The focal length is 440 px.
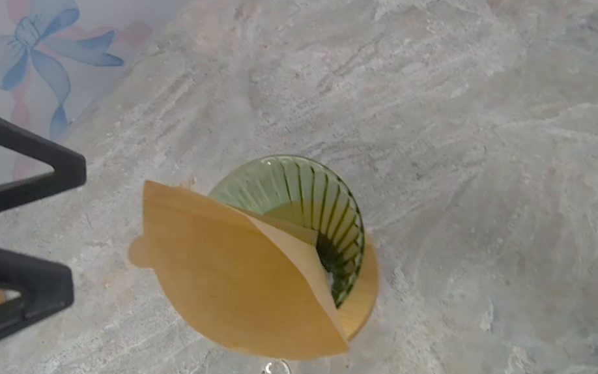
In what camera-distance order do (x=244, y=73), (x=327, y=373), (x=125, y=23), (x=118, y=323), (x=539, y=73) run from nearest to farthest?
(x=327, y=373)
(x=118, y=323)
(x=539, y=73)
(x=244, y=73)
(x=125, y=23)

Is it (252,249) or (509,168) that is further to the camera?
(509,168)

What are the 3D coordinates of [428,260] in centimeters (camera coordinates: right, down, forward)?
(11.4, 6.3, 38.8)

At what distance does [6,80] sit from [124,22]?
176 millimetres

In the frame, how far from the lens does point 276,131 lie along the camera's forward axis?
1.614 feet

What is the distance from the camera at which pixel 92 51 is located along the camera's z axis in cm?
62.4

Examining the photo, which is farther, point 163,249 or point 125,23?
point 125,23

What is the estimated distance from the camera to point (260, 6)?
1.931 ft

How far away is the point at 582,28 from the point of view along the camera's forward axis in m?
0.466

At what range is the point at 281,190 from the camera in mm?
258

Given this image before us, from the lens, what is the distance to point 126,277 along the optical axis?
44.7 cm

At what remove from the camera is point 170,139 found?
0.520 metres

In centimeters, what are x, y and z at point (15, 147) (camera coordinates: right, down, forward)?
(-13.6, -1.7, 21.0)

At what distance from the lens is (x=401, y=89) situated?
18.94 inches

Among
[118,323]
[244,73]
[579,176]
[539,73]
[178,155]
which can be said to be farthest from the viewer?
[244,73]

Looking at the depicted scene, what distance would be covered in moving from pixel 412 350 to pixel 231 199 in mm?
207

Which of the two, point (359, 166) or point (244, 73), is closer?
point (359, 166)

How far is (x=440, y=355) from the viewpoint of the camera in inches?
13.77

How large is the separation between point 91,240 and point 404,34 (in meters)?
0.409

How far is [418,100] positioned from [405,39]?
0.261 feet

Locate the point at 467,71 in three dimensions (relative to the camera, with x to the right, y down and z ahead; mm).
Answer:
(172, -108, 473)

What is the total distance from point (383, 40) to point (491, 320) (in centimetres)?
31.0

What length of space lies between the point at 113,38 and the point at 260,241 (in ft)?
1.784
